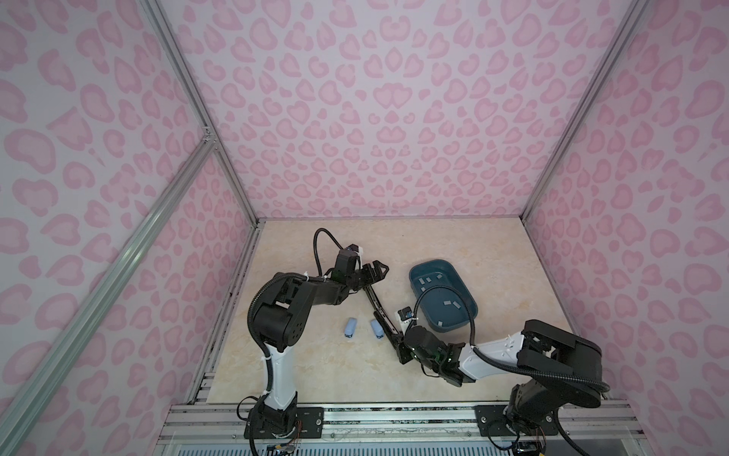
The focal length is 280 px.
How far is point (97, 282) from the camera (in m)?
0.574
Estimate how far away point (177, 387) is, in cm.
80.5
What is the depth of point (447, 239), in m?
1.159
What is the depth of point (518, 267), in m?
1.072
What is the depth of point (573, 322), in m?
0.968
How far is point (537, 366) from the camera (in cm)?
45.3
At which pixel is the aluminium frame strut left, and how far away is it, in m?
(95, 286), 0.567 m
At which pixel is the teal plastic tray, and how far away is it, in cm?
(442, 307), 96.0 cm
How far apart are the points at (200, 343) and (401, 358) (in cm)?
66.0
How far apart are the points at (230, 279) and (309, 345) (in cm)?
44.8
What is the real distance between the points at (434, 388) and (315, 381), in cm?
34.0
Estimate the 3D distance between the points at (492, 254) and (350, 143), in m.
0.682
